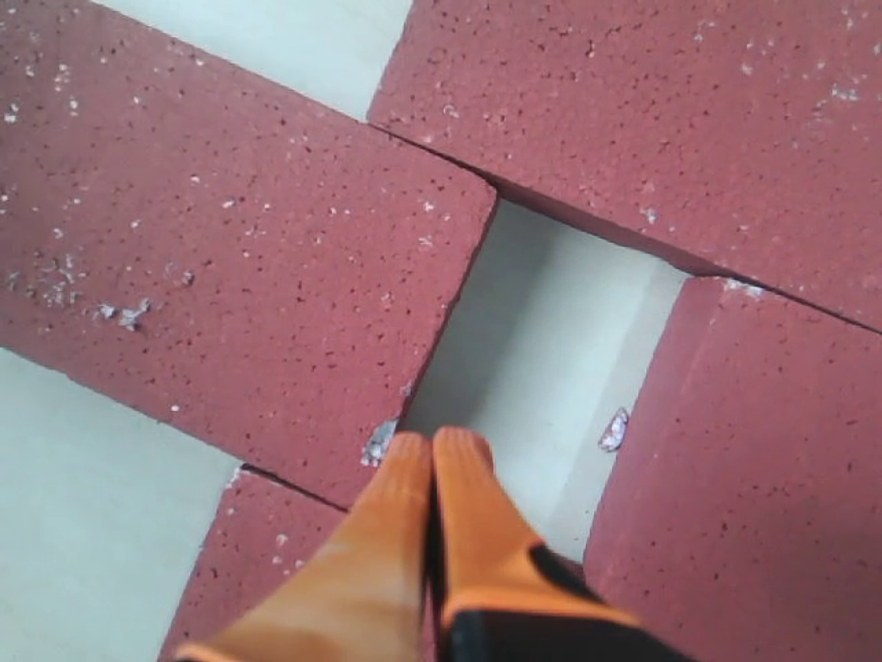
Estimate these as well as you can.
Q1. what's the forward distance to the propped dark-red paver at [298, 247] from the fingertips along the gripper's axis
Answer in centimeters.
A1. Roughly 12 cm.

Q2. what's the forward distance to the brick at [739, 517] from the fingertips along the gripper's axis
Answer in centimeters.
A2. Roughly 8 cm.

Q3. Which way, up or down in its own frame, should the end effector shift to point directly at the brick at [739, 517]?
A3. Down.

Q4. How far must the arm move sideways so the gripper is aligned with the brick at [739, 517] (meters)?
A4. 0.10 m right.

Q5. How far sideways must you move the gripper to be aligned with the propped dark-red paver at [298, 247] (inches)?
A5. 2 in left.

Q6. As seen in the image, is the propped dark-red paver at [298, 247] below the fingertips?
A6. No.

